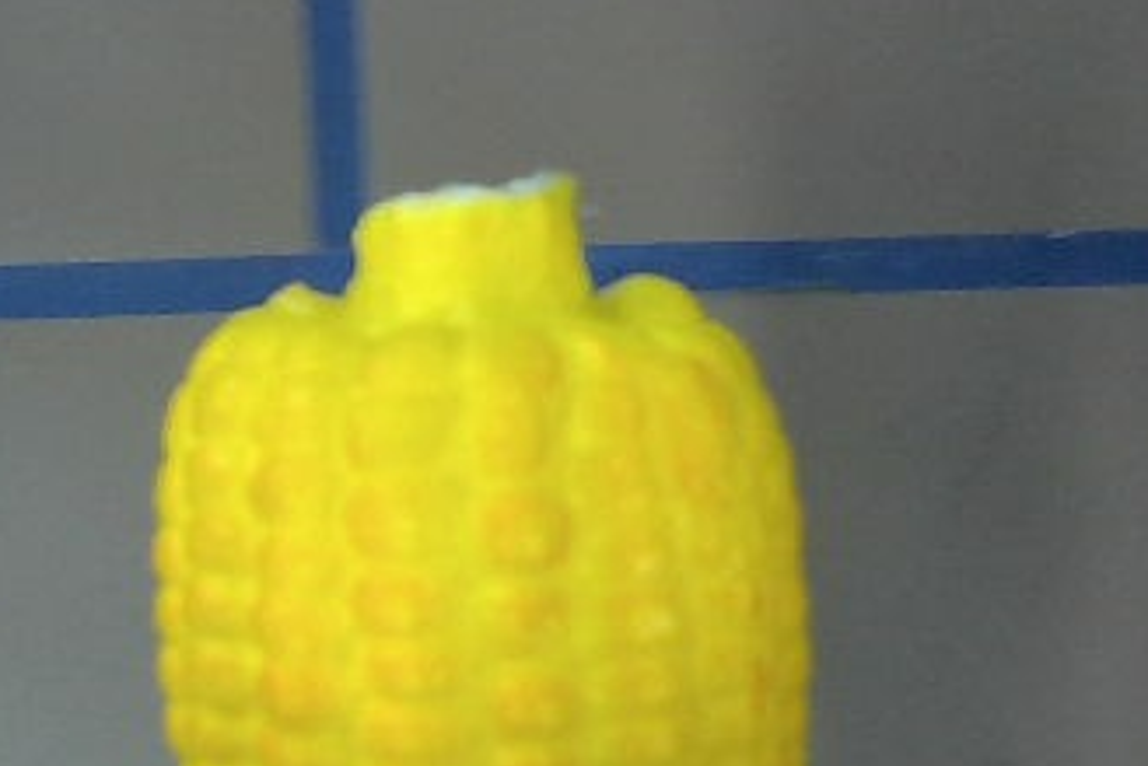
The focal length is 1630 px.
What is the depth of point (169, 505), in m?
0.119
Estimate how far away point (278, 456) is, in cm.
11.3
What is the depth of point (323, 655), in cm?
10.9
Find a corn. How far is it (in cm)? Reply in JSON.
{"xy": [481, 575], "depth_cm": 10.6}
